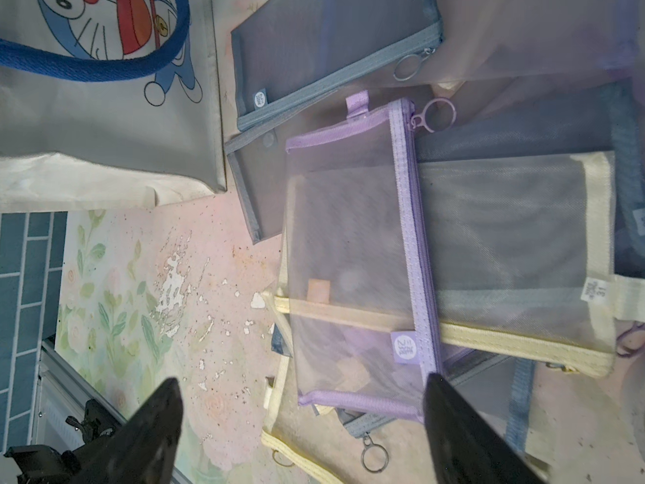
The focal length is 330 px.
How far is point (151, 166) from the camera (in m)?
0.33
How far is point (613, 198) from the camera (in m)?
0.18
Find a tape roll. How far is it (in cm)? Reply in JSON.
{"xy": [640, 384], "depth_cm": 19.4}
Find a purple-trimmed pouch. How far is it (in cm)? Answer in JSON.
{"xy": [363, 297], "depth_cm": 25.5}
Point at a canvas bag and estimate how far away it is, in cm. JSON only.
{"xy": [49, 105], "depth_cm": 26.7}
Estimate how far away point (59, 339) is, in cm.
62.8
